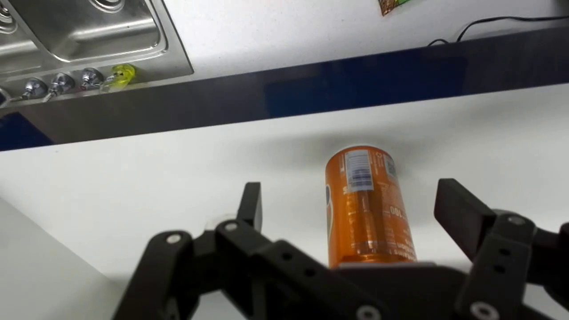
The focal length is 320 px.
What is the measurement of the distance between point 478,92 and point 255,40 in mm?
753

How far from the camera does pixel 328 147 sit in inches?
10.20

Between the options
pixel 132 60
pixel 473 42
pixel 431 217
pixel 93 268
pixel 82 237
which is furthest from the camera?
pixel 132 60

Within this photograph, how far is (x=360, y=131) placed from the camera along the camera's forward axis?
0.25 metres

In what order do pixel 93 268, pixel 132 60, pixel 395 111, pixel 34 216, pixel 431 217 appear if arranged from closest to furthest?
pixel 395 111
pixel 431 217
pixel 34 216
pixel 93 268
pixel 132 60

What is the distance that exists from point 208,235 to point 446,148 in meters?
0.21

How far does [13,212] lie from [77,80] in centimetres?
80.6

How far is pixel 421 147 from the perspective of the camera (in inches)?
10.05

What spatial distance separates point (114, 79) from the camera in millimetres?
904

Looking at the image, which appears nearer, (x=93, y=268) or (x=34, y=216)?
(x=34, y=216)

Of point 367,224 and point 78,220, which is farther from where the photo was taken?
point 78,220

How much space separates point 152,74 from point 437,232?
35.96 inches

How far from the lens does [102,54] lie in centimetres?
96.4

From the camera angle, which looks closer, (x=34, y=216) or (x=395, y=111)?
(x=395, y=111)

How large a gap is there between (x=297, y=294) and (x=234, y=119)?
185 millimetres

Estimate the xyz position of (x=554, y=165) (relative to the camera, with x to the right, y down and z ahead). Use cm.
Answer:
(21.6, 0.7, 26.2)

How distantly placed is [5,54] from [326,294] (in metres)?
1.33

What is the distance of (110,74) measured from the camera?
3.191 ft

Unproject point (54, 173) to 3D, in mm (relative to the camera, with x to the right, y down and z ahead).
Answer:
(-214, 16, 297)

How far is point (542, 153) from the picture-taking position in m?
0.25

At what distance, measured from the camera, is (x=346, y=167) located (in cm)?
24.2

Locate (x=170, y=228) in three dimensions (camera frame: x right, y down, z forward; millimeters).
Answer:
(-128, 79, 358)

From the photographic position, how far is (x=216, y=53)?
919 millimetres
